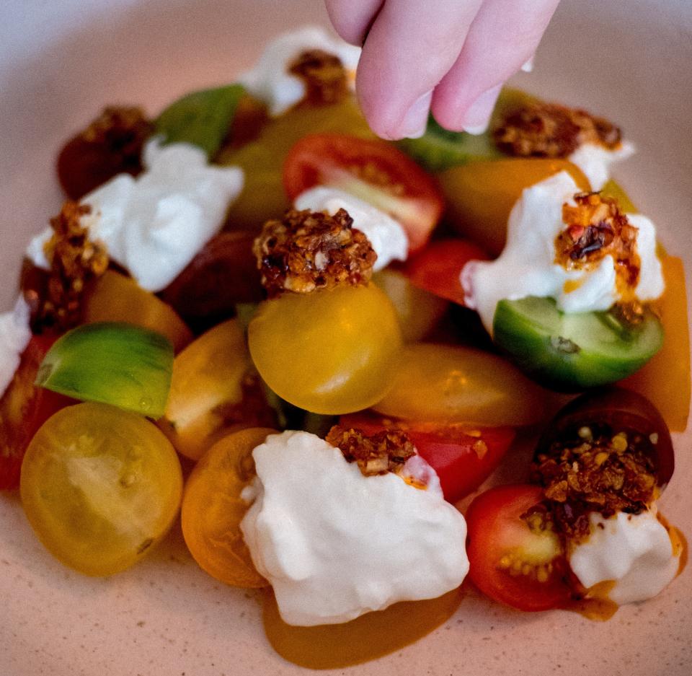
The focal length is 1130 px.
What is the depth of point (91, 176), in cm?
26.0
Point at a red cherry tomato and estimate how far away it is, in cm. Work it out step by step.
Pixel: (447, 449)
Edges: (341, 417), (498, 463)
Apparent span = √((498 - 341)² + (463 - 417)²) = 164 px
Physical span ≈ 3.0 cm
Distance from the camera = focal length · physical span / apparent span = 1130 · 3.0 / 164 = 20.7 cm
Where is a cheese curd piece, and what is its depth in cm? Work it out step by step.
Pixel: (347, 533)
Edges: (256, 501), (463, 576)
Apparent span = √((463 - 256)² + (576 - 501)²) = 220 px
Physical span ≈ 3.8 cm
Distance from the camera = focal length · physical span / apparent span = 1130 · 3.8 / 220 = 19.5 cm
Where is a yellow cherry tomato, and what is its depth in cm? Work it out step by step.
Pixel: (460, 389)
Edges: (394, 380), (544, 399)
Apparent span = √((544 - 394)² + (399 - 380)²) = 151 px
Physical span ≈ 2.8 cm
Distance from the camera = focal length · physical span / apparent span = 1130 · 2.8 / 151 = 21.0 cm
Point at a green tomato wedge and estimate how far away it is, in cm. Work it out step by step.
Pixel: (573, 342)
Edges: (494, 332), (655, 352)
Apparent span = √((655 - 494)² + (352 - 332)²) = 162 px
Physical span ≈ 3.0 cm
Distance from the camera = focal length · physical span / apparent span = 1130 · 3.0 / 162 = 20.9 cm
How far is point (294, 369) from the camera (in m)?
0.202
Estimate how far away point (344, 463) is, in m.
0.197
